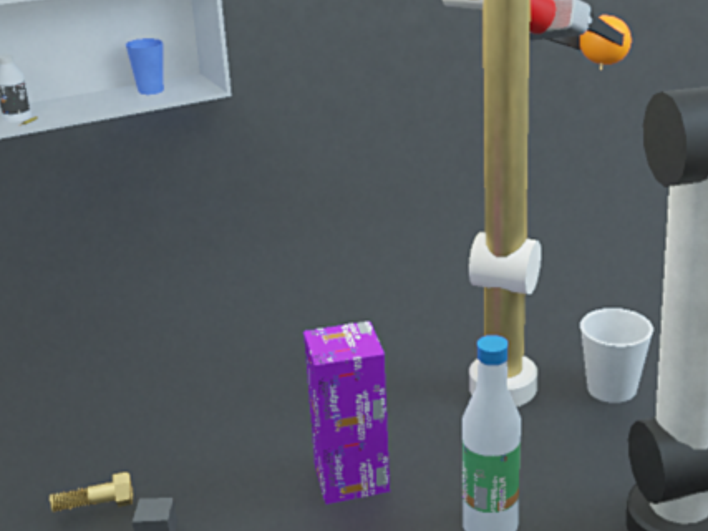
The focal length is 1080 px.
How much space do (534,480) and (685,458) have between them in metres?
0.225

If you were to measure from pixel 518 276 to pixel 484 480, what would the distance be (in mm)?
272

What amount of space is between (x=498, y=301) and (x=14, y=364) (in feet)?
2.200

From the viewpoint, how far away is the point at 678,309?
1003 millimetres

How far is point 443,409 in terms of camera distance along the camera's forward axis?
1366 millimetres

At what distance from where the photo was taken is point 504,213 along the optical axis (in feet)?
4.084

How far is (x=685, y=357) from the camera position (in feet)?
3.334

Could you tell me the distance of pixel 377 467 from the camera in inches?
47.62

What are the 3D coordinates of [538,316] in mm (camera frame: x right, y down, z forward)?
(268, 74, 1557)

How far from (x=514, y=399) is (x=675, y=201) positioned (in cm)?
45.1

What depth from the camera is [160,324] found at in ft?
5.233

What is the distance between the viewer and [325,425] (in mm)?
1169

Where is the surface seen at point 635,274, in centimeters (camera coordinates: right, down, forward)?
(44.1, 1.4, 165.3)

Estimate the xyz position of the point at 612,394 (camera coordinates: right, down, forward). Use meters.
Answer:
(0.329, 0.164, 1.347)

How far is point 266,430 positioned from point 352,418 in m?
0.209

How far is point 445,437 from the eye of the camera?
4.310ft

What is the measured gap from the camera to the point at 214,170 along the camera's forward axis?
2.104m
